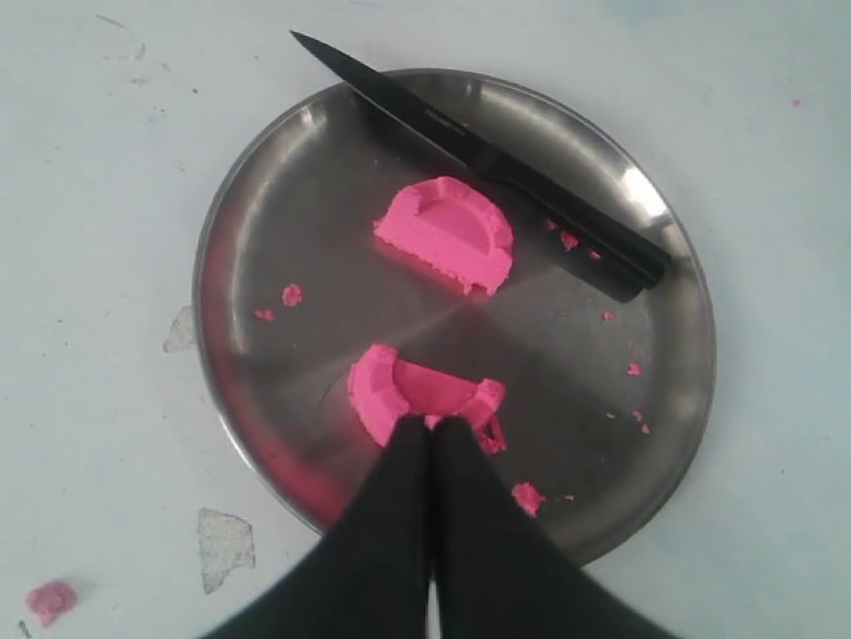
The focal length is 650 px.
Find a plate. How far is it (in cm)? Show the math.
Pixel: (604, 438)
Opposite edges: (194, 274), (714, 342)
Span in the image = sqrt((714 - 194)^2 + (342 - 274)^2) = 524 px
Physical span ≈ 27.0 cm
Distance from the camera = focal length * physical span / span in the image = 650 * 27.0 / 524 = 33.5 cm
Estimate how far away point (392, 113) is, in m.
0.35
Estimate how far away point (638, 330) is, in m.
0.36
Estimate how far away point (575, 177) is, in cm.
37.9
